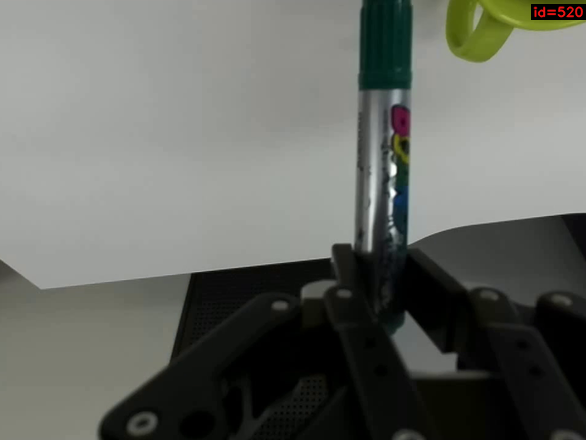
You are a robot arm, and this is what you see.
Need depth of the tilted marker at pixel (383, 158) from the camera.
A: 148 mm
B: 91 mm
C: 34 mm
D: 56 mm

A: 148 mm

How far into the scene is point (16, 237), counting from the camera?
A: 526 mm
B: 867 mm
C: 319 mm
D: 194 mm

A: 526 mm

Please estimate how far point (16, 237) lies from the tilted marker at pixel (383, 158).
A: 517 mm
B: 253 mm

A: 517 mm

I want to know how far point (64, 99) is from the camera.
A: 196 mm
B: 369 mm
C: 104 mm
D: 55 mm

B: 369 mm

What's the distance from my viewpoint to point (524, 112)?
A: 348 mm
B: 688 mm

A: 348 mm

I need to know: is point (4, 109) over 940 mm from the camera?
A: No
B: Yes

A: No

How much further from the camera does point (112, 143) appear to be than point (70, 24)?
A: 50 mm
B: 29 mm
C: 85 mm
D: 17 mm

C: 85 mm

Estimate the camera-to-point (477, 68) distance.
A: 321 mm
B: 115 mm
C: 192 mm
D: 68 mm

A: 321 mm

